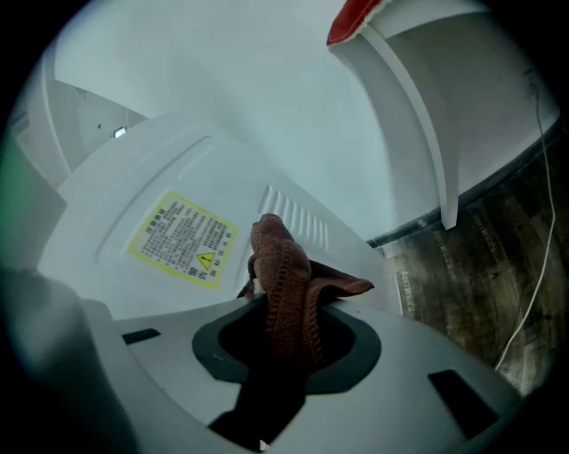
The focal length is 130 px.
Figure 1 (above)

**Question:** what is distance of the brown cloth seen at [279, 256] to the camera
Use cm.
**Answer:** Approx. 9.7 centimeters.

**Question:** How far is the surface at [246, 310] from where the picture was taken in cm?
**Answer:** Approx. 7.3 centimeters.

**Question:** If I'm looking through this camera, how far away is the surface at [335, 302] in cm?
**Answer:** Approx. 8.2 centimeters.

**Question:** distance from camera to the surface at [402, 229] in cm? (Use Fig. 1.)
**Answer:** Approx. 50.0 centimeters.

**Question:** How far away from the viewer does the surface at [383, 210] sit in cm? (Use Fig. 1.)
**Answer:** Approx. 43.3 centimeters.

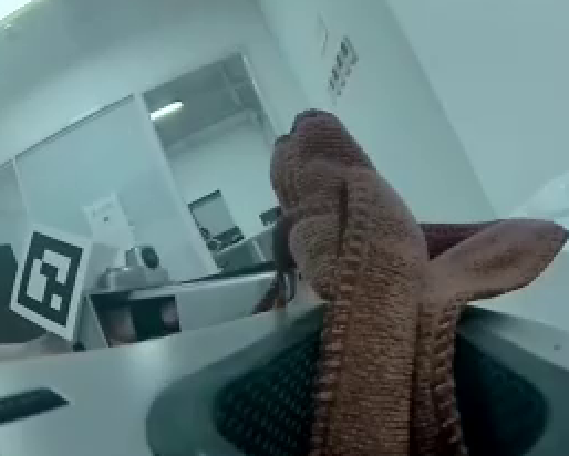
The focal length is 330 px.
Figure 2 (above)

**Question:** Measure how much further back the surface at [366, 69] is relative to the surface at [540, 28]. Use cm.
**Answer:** Approx. 36.1 centimeters.

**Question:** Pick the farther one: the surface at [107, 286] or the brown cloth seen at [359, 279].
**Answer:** The surface at [107, 286].

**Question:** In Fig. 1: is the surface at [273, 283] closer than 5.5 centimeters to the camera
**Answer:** No.

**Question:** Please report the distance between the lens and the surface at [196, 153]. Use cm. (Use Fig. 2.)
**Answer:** Approx. 574.4 centimeters.

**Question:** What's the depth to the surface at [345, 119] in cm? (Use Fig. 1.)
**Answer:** Approx. 23.9 centimeters.

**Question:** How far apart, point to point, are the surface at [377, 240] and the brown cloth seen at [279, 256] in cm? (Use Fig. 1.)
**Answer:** Approx. 66.4 centimeters.

